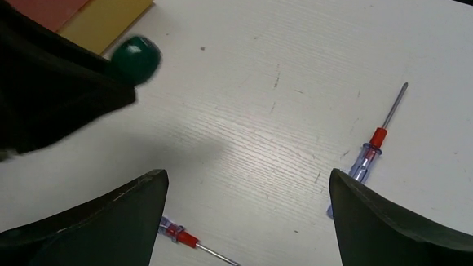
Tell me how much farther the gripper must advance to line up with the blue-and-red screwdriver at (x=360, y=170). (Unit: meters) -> 0.13
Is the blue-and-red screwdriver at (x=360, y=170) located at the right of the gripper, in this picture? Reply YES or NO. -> YES
